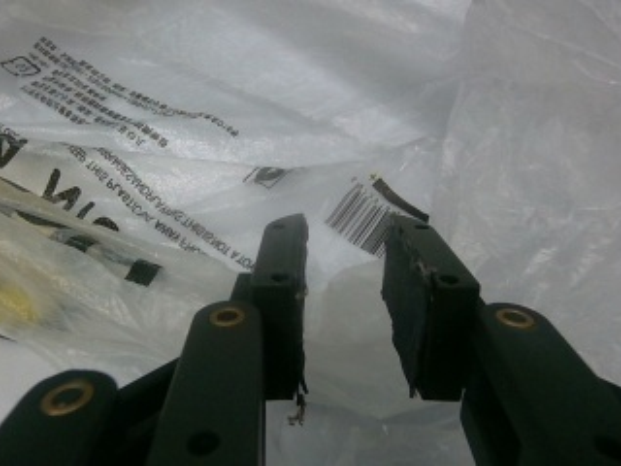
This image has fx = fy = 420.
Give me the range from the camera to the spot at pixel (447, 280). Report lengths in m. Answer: Depth: 0.076 m.
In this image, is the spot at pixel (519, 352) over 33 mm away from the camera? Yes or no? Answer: Yes.
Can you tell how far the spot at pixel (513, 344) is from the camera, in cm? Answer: I'd estimate 6.4 cm.
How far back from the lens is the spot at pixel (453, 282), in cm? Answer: I'd estimate 7.6 cm.
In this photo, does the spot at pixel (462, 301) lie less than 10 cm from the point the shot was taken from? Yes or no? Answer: Yes.
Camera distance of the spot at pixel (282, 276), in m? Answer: Estimated at 0.079 m.
